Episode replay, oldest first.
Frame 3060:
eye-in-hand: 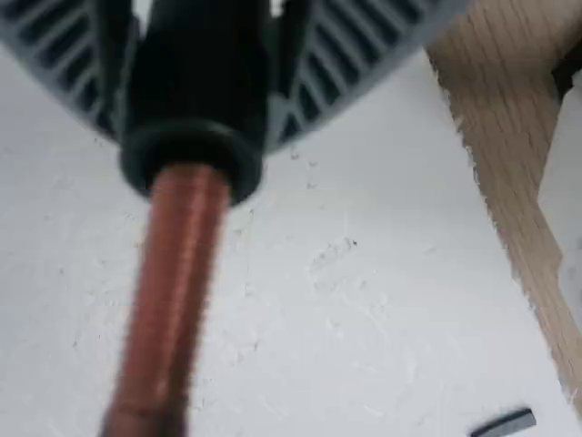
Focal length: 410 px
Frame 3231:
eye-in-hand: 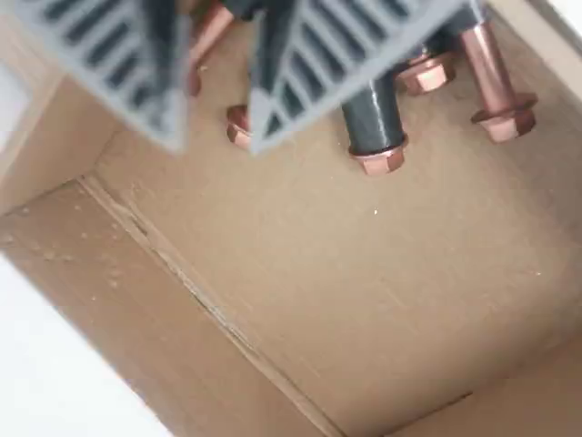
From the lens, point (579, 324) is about 17 centimetres away.
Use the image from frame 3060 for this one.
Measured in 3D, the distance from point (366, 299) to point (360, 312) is 1 centimetre.
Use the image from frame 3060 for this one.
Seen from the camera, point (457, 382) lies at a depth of 24 centimetres.
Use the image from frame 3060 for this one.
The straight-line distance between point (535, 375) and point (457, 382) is 5 centimetres.
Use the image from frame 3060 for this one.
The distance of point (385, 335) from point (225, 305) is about 10 centimetres.
